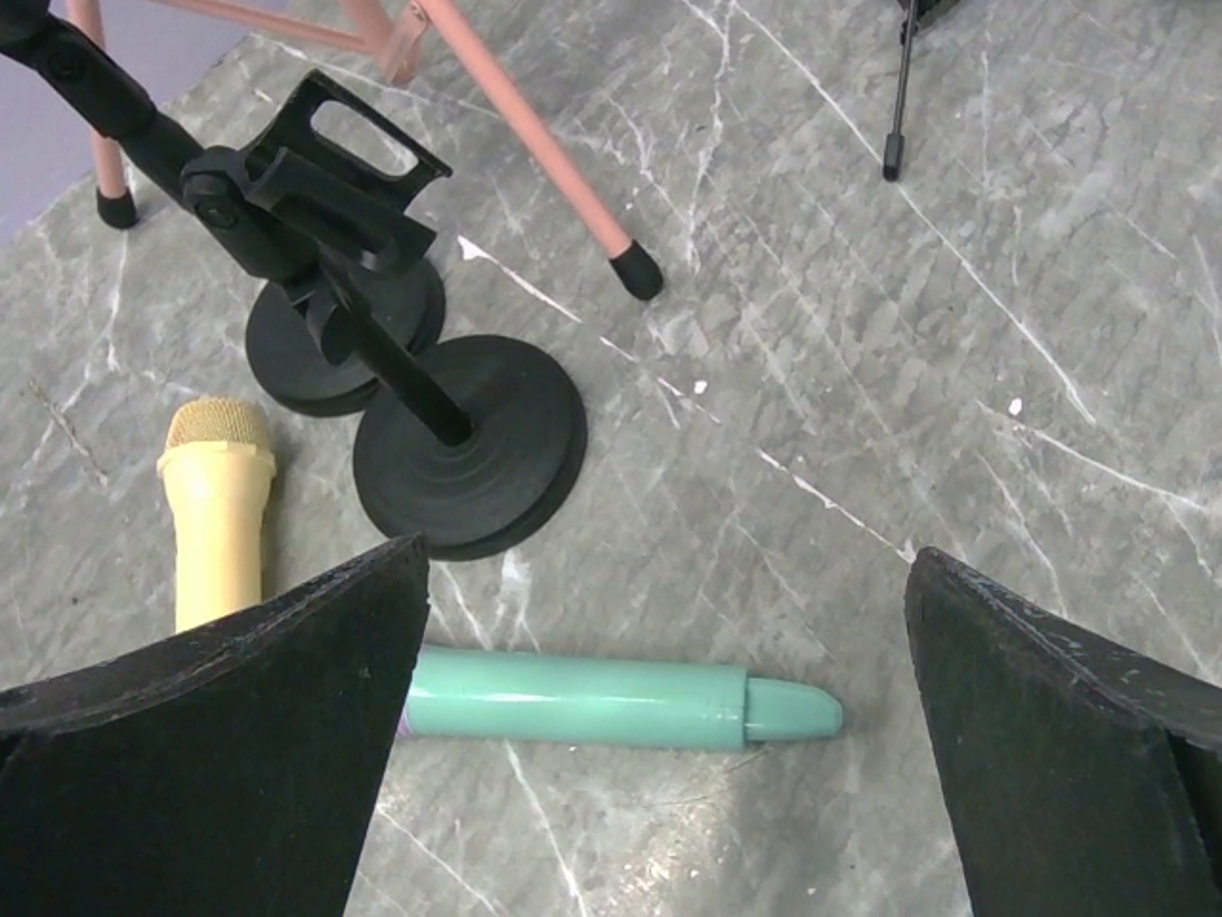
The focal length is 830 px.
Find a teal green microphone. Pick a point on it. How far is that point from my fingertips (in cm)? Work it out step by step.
Where the fingertips would meet: at (664, 560), depth ≈ 14.9 cm
Teal green microphone: at (489, 696), depth ≈ 31.9 cm
Ahead = object depth - fingertip depth = 31.9 - 14.9 = 17.0 cm
Right of the fingertips ≈ -7.5 cm
Down from the fingertips ≈ 7.3 cm
Total distance = sqrt(ahead^2 + right^2 + down^2) = sqrt(17.0^2 + (-7.5)^2 + 7.3^2) = 20.0 cm
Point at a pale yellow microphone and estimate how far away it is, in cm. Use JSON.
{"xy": [214, 467], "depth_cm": 37.6}
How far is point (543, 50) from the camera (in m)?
0.51
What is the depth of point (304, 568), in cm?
39.5
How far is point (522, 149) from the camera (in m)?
0.48
